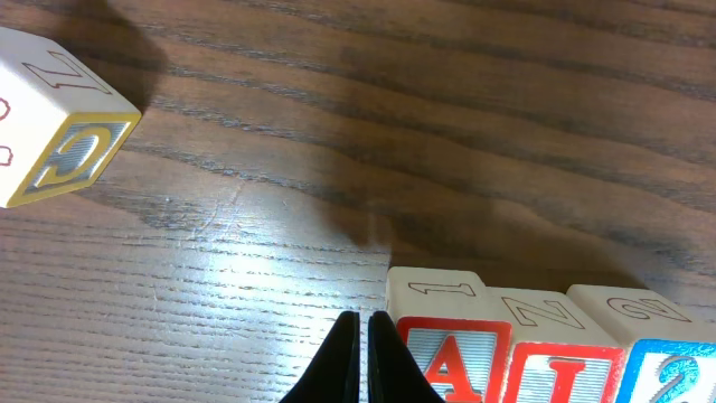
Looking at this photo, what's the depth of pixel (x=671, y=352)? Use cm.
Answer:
Maybe 9.0 centimetres.
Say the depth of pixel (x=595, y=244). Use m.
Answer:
Somewhere near 0.117 metres.
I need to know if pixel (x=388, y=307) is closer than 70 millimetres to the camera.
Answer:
No.
